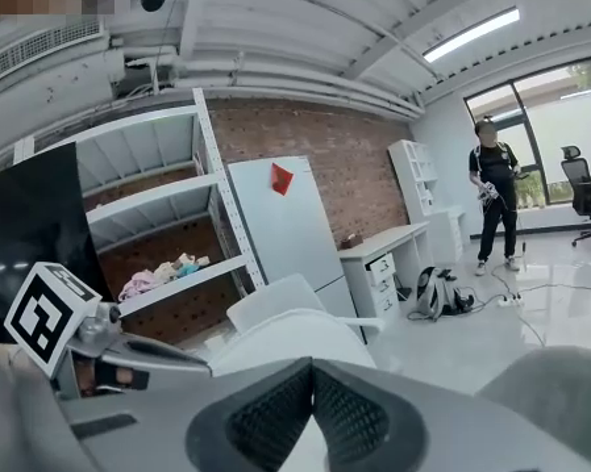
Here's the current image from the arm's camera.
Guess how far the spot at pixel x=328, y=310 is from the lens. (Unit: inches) That's 44.8 inches.
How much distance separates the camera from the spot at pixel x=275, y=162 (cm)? About 111.3 centimeters.
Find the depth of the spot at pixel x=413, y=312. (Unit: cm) The camera is 149.6 centimeters from the spot at pixel x=413, y=312.
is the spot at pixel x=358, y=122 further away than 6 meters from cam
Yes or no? no
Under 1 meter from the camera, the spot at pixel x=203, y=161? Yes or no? no
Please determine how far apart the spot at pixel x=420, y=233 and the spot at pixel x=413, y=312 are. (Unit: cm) Somewhere around 84.0 centimeters.
